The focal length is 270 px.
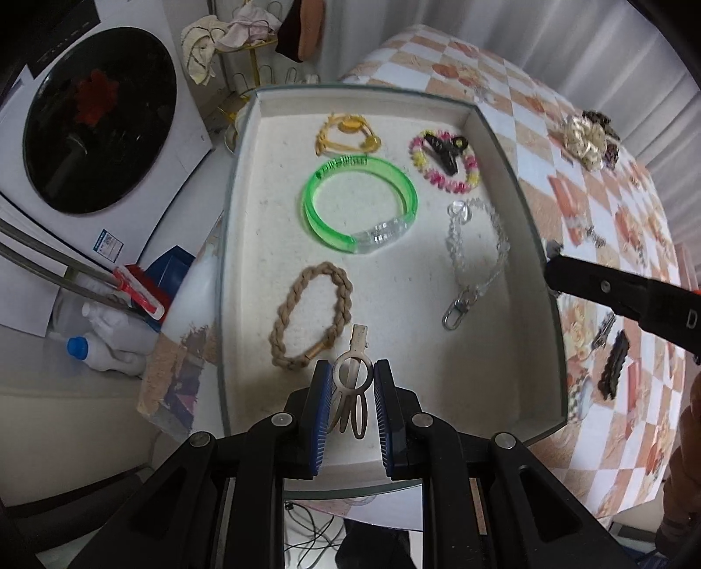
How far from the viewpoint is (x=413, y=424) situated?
0.077m

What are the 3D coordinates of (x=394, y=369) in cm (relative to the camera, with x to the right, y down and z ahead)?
(2.5, 4.3, 16.0)

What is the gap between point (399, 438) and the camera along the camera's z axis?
74 mm

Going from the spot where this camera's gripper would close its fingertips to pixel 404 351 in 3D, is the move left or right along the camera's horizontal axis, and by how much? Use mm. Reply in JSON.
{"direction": "right", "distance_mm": 31}

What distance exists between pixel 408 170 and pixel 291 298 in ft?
0.449

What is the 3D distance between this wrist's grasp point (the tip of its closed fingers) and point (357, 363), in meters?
0.004

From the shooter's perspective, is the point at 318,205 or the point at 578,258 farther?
the point at 578,258

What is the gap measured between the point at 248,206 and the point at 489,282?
18.4 cm

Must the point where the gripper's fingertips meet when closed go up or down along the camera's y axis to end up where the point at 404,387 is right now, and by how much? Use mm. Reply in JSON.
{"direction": "down", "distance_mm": 19}

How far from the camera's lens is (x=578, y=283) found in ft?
0.335

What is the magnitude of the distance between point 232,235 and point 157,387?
0.393ft

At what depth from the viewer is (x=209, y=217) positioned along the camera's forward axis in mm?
790

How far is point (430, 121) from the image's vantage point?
223mm

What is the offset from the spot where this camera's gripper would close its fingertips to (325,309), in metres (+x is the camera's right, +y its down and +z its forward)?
(-0.017, -0.028, 0.034)

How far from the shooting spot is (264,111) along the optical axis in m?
0.193

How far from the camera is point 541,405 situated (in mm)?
156

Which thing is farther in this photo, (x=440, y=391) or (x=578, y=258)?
(x=578, y=258)

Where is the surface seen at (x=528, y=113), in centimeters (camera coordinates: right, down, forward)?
(26.8, -28.5, 27.7)

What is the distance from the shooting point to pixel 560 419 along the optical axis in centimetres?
13.4

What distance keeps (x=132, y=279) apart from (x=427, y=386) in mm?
757

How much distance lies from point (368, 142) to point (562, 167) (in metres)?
0.275

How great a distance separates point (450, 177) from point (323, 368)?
187mm

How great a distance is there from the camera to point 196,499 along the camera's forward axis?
0.043 m

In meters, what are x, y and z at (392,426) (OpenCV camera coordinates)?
(0.012, 0.040, 0.078)

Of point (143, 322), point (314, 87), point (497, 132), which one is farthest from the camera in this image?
point (143, 322)

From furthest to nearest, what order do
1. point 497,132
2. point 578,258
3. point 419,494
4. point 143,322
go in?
point 143,322, point 497,132, point 578,258, point 419,494

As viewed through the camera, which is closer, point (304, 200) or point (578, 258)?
point (304, 200)
